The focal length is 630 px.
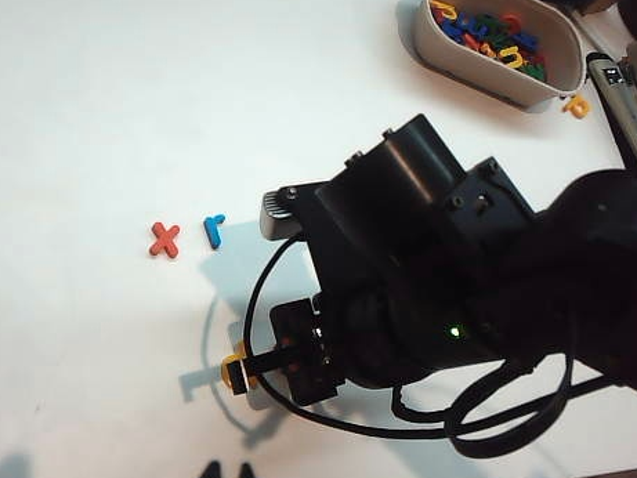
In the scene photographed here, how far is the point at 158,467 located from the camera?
0.389 meters

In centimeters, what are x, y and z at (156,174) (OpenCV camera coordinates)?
(-12.1, -4.8, 46.4)

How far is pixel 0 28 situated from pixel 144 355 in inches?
10.50

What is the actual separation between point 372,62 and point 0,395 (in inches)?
16.77

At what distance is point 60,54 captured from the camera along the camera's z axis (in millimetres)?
469

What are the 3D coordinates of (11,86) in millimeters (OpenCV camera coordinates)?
(-220, -110, 443)

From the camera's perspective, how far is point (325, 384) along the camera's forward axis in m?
0.360

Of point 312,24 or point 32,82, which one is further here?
point 312,24

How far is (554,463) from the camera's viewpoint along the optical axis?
1.679 ft

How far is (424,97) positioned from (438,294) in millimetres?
391

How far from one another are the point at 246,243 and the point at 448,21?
1.122 ft

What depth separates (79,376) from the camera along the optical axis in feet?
1.280

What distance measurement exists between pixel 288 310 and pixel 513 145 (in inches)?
14.50

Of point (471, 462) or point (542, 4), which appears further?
point (542, 4)

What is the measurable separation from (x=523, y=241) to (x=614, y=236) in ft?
0.133

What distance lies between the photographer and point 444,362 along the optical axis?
282mm

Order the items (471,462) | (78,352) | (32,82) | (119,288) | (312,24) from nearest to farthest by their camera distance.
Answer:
1. (78,352)
2. (119,288)
3. (32,82)
4. (471,462)
5. (312,24)

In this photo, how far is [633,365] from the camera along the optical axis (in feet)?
0.683

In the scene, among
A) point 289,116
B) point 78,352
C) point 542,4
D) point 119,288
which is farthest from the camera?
point 542,4

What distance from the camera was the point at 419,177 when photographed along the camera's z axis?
0.255 metres

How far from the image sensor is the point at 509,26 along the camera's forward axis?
2.204 feet

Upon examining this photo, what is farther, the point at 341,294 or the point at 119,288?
the point at 119,288

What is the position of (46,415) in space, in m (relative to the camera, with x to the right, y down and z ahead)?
(-0.164, 0.107, 0.374)
